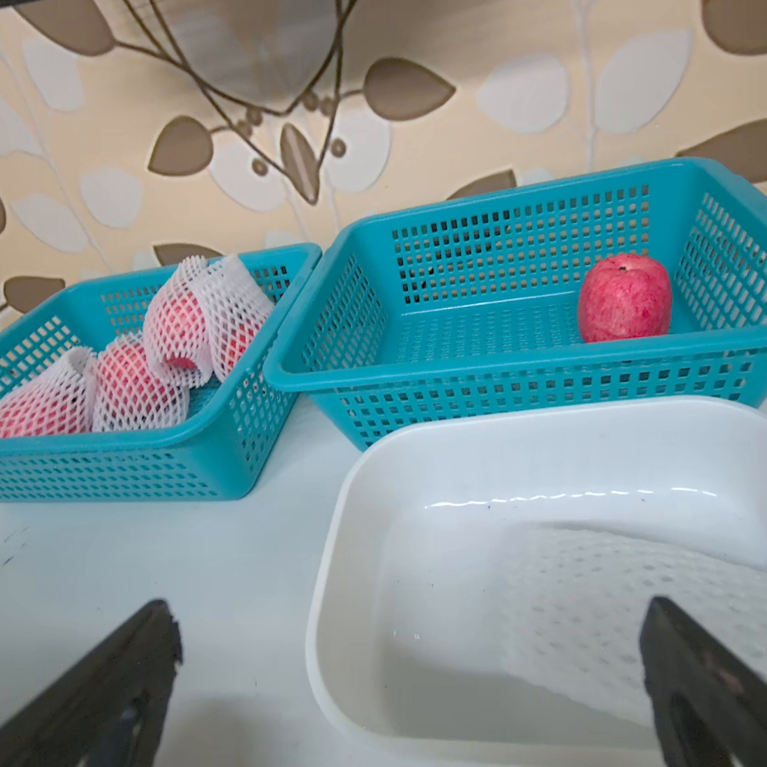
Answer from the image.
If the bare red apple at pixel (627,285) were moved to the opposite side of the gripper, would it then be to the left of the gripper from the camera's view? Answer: Yes
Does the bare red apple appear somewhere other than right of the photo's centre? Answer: No
